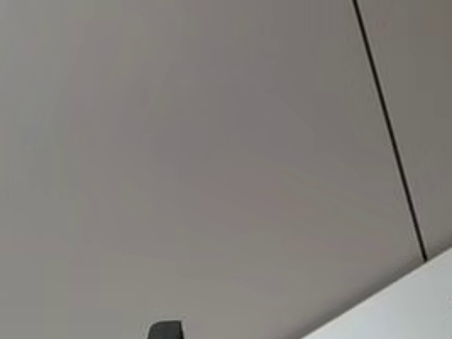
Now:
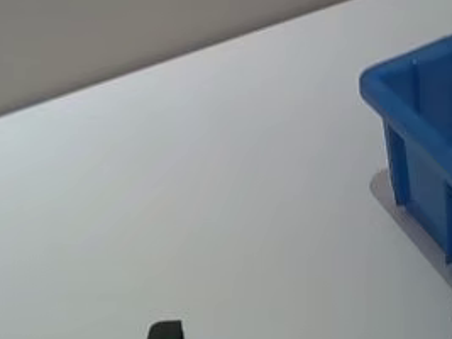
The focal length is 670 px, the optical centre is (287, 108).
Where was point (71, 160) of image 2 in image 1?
out of view
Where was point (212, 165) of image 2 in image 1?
out of view
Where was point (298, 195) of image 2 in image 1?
out of view
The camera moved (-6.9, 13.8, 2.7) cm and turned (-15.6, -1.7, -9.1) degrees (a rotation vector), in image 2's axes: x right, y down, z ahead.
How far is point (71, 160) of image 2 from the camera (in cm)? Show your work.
In image 1: out of view, so can't triangulate
Depth by eye ≈ 42.0 cm
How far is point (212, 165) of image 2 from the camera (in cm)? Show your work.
In image 1: out of view, so can't triangulate
Depth by eye ≈ 39.7 cm
